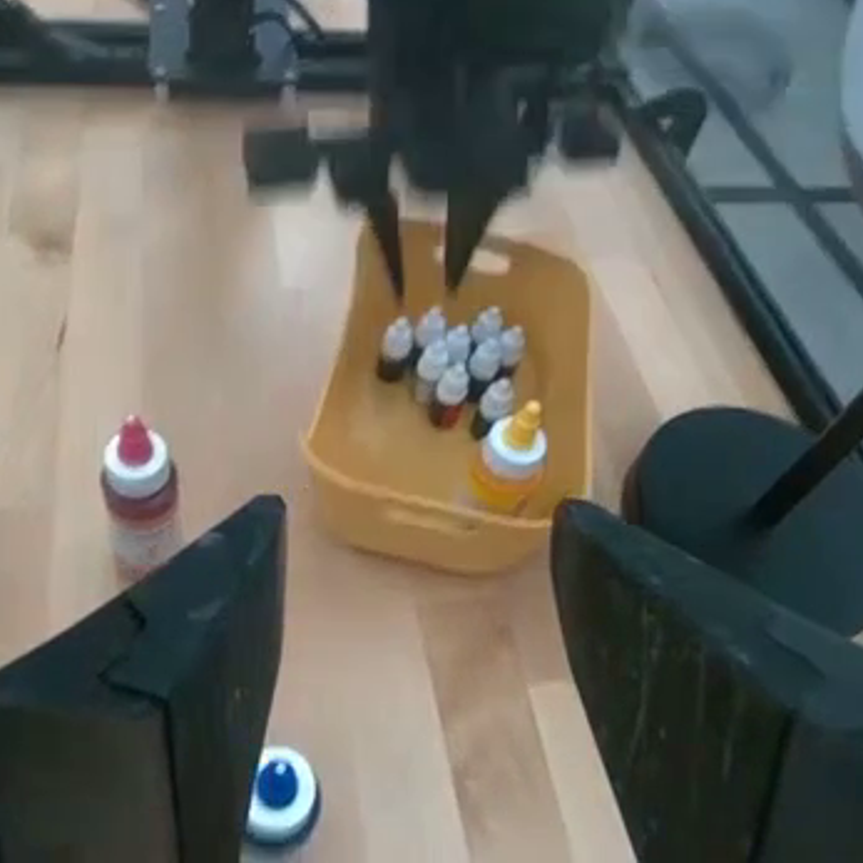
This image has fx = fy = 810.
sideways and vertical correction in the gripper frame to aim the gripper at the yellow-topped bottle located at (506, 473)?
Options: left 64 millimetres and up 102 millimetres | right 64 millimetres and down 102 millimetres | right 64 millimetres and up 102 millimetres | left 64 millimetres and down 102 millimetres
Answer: right 64 millimetres and down 102 millimetres
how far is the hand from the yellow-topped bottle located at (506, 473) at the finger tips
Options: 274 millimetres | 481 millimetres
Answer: 274 millimetres
